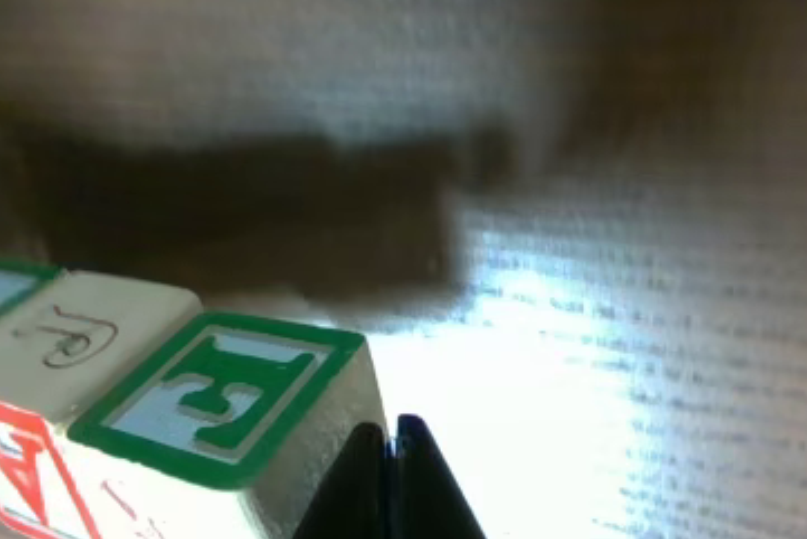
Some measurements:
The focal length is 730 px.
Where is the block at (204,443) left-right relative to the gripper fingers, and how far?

Left: 2.0 cm.

